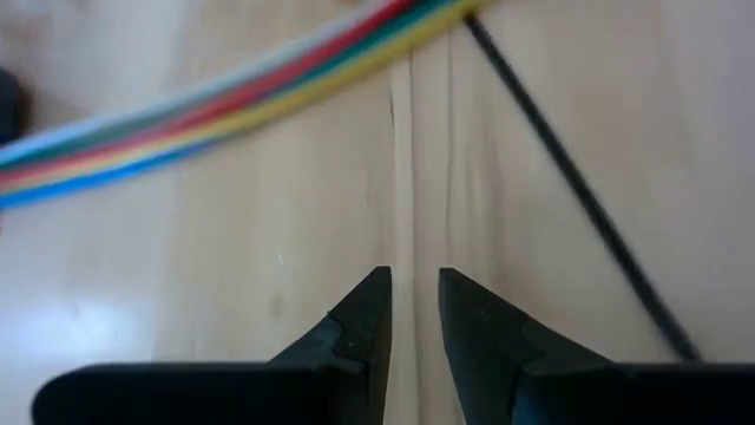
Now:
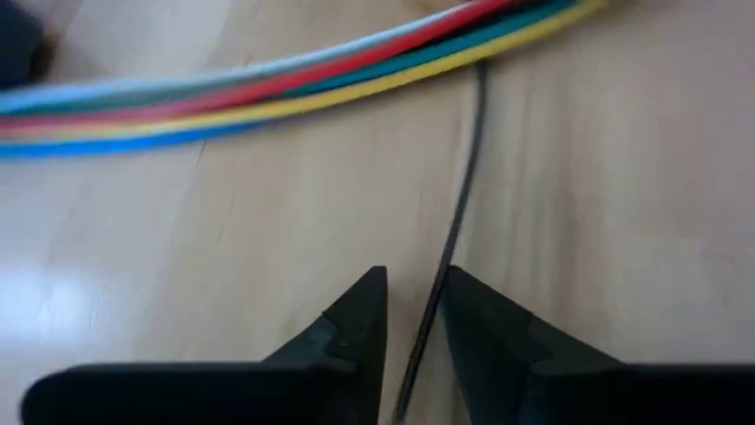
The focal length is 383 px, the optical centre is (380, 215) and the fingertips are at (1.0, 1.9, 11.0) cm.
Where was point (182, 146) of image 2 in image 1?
[161, 169]
